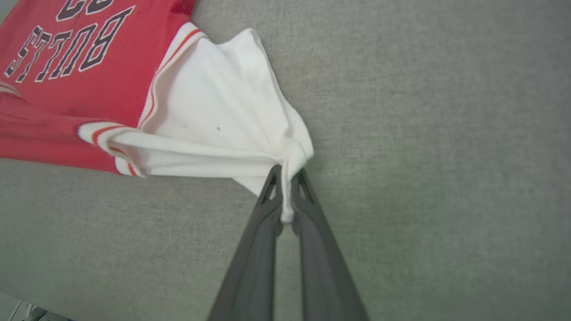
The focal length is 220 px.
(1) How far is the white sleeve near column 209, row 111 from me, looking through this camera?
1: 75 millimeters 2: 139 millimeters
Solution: 2
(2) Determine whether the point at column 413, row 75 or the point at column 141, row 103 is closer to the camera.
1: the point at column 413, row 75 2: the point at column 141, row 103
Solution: 1
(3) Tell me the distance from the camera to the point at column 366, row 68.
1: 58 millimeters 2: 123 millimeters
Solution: 2
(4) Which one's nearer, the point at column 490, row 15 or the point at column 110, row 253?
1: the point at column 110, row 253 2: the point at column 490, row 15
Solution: 2
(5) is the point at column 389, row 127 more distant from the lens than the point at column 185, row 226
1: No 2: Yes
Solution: 1
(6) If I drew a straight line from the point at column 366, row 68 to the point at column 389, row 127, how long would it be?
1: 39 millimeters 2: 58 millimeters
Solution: 1
